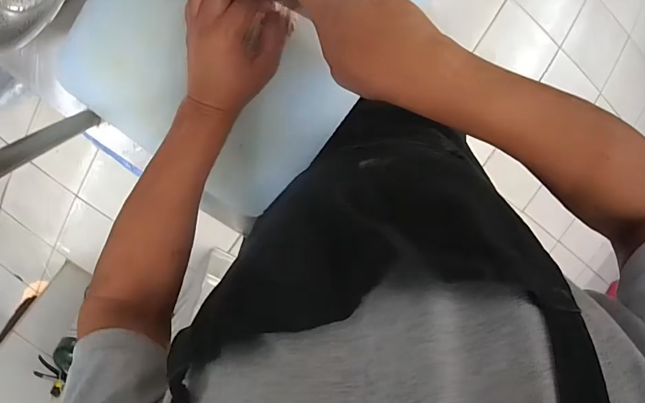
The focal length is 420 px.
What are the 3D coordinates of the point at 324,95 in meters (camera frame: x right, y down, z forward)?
(0.003, -0.122, 0.476)

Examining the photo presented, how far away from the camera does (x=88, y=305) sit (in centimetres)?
33.1

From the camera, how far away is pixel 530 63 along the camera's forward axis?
1.320m

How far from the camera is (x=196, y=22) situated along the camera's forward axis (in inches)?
14.98

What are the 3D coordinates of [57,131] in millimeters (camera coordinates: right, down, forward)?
(-295, -67, 399)

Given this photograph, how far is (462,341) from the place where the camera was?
0.666 ft

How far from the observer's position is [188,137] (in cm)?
39.9

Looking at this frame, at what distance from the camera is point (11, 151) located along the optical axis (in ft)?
1.042

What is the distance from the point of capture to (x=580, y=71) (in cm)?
136.7

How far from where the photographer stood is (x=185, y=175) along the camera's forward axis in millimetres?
397

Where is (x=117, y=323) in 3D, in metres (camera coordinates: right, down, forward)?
(-0.171, 0.113, 0.323)

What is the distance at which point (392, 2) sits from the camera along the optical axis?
304 millimetres
